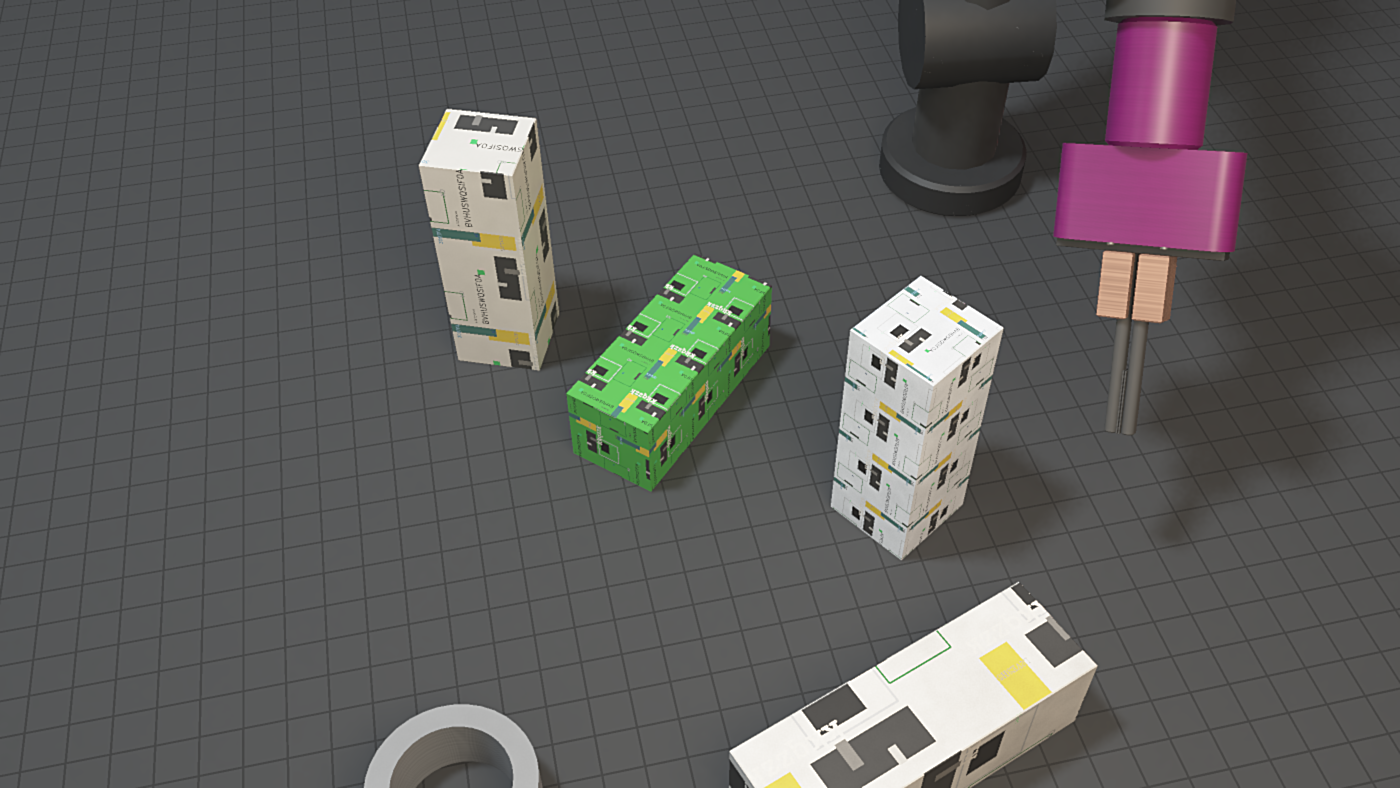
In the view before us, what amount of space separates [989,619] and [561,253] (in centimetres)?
53.6

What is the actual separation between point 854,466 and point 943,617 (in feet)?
0.407

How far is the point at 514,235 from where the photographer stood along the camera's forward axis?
101.4 cm

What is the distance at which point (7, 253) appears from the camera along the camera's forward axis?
1.225 m

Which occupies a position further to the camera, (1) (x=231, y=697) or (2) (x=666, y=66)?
(2) (x=666, y=66)

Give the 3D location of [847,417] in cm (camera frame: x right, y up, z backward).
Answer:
(10.3, -1.6, -94.6)

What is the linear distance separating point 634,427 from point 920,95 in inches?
17.58

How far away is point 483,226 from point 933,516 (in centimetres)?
39.6

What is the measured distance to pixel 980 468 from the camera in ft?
3.462

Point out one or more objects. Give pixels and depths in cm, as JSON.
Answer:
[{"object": "box", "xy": [912, 414], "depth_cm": 88.7}]

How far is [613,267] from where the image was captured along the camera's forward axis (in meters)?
1.208

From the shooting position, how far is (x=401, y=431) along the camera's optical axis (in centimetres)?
108.3

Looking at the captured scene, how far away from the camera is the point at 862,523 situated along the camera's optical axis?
3.313ft

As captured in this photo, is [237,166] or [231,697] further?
[237,166]

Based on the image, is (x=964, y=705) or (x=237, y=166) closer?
(x=964, y=705)

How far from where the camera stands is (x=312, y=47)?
1.435 m

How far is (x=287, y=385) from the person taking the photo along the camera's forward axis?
111.7cm

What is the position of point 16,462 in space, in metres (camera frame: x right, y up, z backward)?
(-0.536, -0.054, -1.064)
